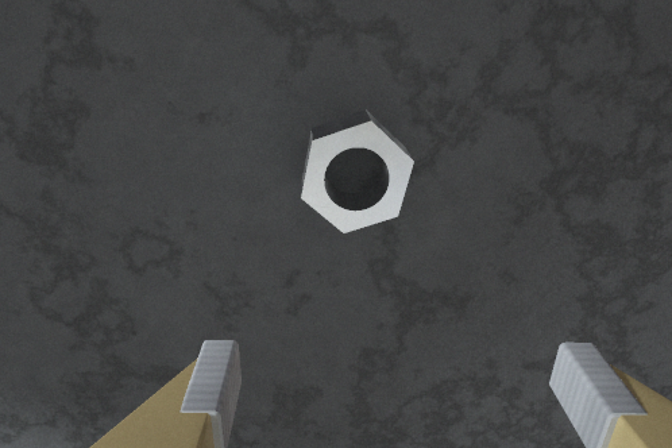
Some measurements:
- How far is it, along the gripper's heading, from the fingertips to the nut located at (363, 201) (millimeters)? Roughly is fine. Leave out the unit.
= 105
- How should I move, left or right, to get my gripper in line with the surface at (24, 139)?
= left
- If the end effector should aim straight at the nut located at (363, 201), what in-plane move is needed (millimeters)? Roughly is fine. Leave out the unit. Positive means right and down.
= -1, -1
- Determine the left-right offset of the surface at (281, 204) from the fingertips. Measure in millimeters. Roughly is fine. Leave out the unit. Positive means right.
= -35
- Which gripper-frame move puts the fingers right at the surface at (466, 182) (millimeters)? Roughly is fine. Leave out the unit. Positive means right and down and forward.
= +43, -4, +118
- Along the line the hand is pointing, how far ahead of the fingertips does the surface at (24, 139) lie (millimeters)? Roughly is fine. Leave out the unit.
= 113
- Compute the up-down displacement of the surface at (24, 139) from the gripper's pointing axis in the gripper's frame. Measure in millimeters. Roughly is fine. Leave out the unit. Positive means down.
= -24
